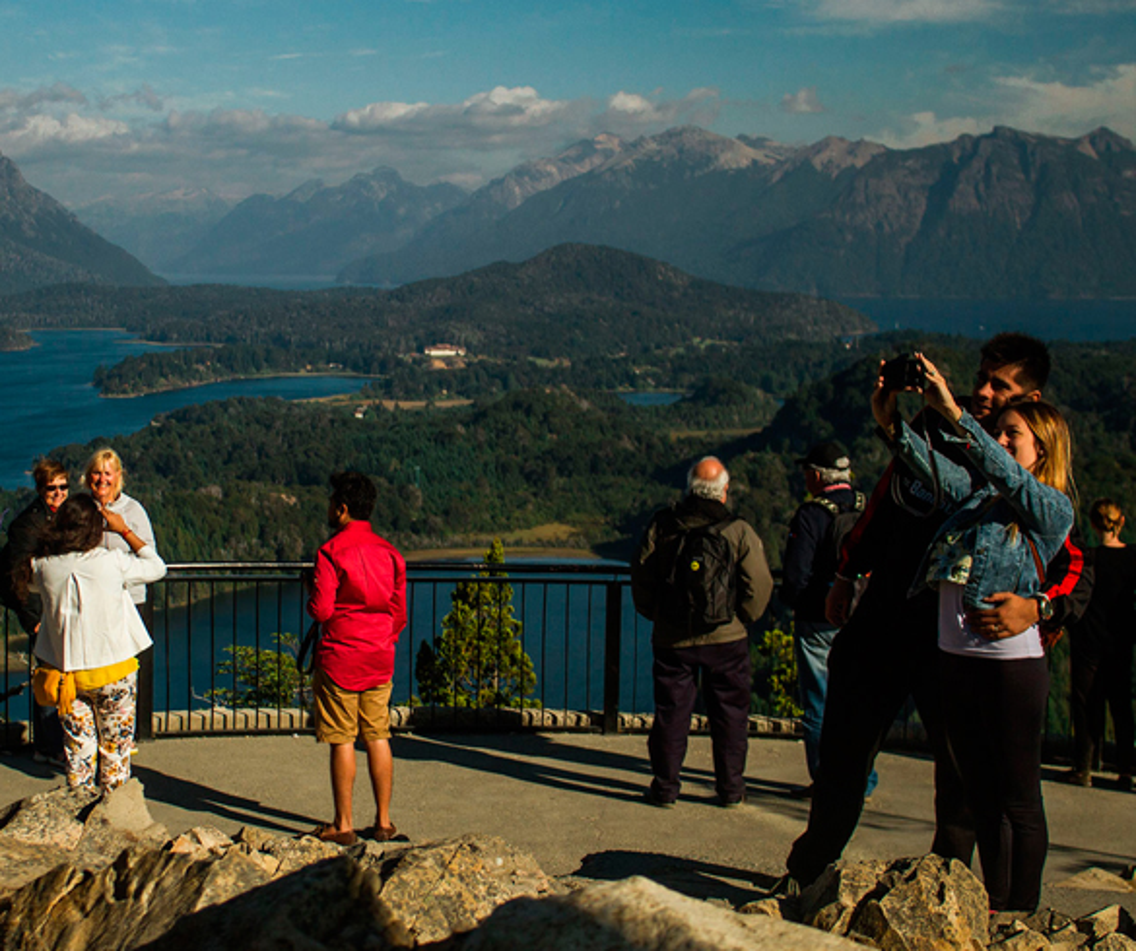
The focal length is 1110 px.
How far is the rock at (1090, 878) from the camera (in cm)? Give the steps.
Opposite edges: (1056, 884), (1135, 891)
Actual span ≈ 33.3 cm
Span in the image = √((1135 - 1056)² + (891 - 884)²) = 79 px
Depth = focal length · actual span / span in the image = 1110 · 33.3 / 79 = 467.9 cm
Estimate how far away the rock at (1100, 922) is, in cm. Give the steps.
Opposite edges: (1077, 927), (1131, 918)
Actual span ≈ 16.7 cm
Span in the image = √((1131 - 1077)² + (927 - 918)²) = 55 px
Depth = focal length · actual span / span in the image = 1110 · 16.7 / 55 = 337.0 cm
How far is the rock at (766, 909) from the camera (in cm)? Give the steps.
Opposite edges: (738, 908), (792, 908)
Actual span ≈ 16.6 cm
Span in the image = 792 - 738 = 54 px
Depth = focal length · actual span / span in the image = 1110 · 16.6 / 54 = 341.2 cm
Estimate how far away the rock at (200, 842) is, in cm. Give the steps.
Opposite edges: (172, 839), (232, 845)
Actual span ≈ 17.9 cm
Span in the image = √((232 - 172)² + (845 - 839)²) = 60 px
Depth = focal length · actual span / span in the image = 1110 · 17.9 / 60 = 331.1 cm
